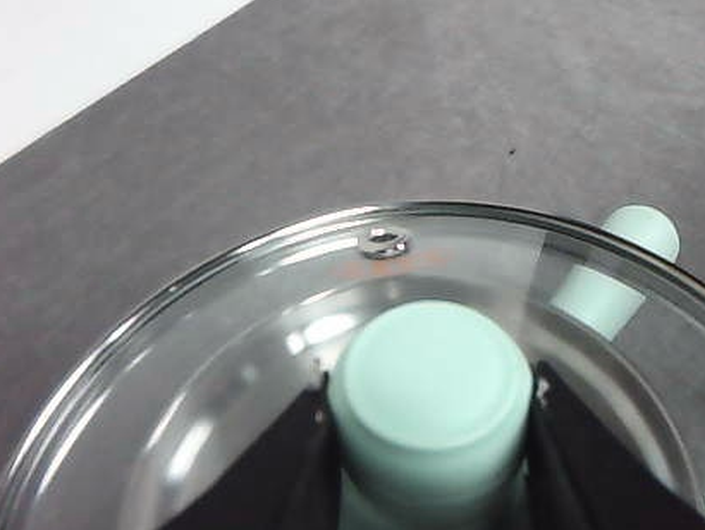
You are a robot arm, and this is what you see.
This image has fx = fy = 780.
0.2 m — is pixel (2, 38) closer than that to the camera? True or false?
false
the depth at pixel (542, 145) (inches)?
20.3
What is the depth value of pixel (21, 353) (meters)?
0.441
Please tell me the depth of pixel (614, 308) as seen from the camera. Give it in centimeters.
19.1
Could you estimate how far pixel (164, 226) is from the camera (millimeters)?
494
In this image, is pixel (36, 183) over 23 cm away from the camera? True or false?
true
